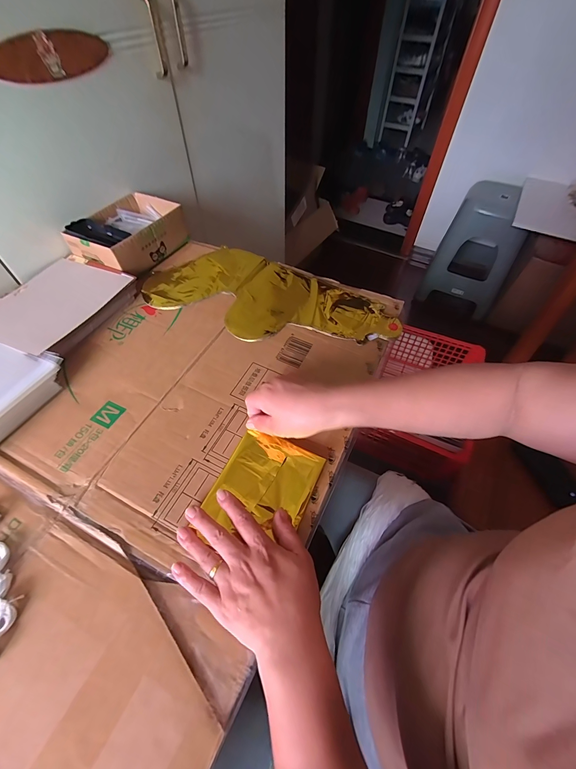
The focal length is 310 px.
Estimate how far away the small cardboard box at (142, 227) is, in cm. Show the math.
Endpoints: (77, 257), (180, 204)
Real span ≈ 21.9 cm
Apparent span = √((180 - 77)² + (257 - 204)²) = 116 px
Depth = focal length · real span / apparent span = 310 · 21.9 / 116 = 58.5 cm
